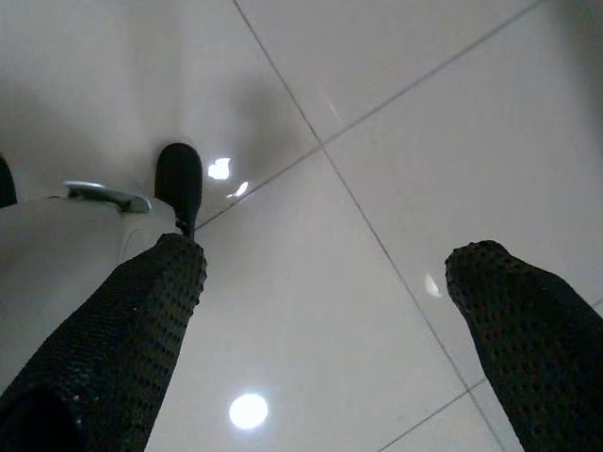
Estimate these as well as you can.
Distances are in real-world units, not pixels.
What's the distance between pixel (495, 36) and pixel (363, 132)? Round it.
Around 26cm
Quick one: pixel (363, 132) or pixel (447, 420), which is farther out from the camera?
Pixel (447, 420)
Depth estimate for pixel (495, 36), please. Round it.
Around 60cm
From the viewpoint of this shot, is pixel (329, 332) under 50cm away?
Nope
depth from camera for pixel (317, 335)
Round it.
Around 65cm
